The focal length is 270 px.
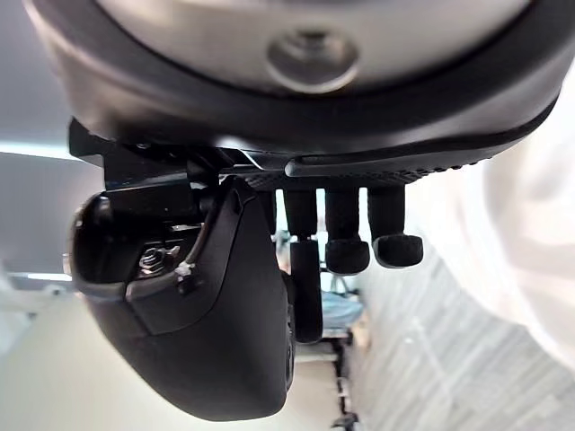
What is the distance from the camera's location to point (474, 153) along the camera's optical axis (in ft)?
0.208

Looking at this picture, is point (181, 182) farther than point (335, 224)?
No

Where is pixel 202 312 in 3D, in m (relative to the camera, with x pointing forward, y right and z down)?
(0.052, -0.017, 0.018)

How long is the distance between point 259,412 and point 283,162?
0.219 feet

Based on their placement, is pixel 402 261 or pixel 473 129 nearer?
pixel 473 129

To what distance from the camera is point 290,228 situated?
136mm

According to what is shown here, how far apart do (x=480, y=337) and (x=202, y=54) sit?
1165 millimetres

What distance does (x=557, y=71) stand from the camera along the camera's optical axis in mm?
47

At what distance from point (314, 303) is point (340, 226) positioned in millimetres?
41

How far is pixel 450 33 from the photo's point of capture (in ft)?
0.135

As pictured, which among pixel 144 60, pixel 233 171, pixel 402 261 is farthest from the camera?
pixel 402 261

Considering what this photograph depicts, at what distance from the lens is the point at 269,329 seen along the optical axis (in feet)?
0.234

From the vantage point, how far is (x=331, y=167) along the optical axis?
2.92 inches

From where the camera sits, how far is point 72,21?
40 millimetres

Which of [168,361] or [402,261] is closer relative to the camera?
[168,361]

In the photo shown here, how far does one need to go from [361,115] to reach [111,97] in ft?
0.141

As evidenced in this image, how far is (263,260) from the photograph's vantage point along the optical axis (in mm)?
72

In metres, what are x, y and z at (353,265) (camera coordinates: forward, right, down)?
(0.147, 0.033, 0.025)

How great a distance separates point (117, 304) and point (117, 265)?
12 millimetres

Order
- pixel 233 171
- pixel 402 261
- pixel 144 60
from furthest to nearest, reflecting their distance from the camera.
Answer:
pixel 402 261 > pixel 233 171 > pixel 144 60

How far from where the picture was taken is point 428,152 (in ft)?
0.201

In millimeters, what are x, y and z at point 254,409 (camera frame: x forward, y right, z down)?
(69, -10, 48)

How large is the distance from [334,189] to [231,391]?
3.40 inches
